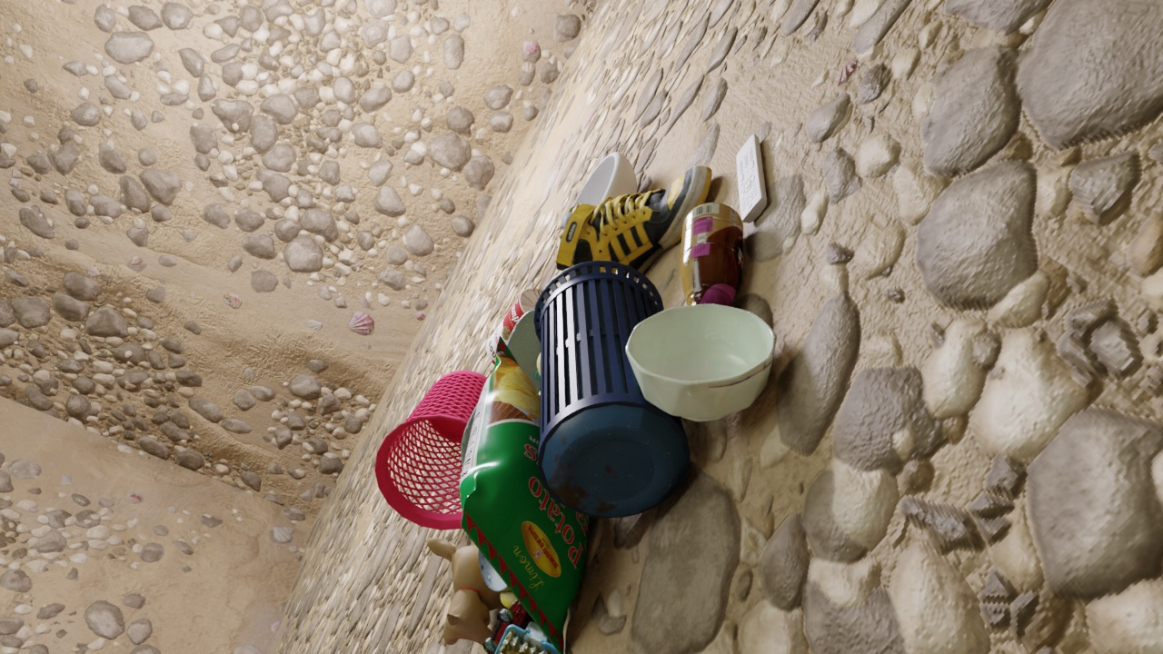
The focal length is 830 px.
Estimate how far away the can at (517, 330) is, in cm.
130.1
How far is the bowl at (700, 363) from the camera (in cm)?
66.7
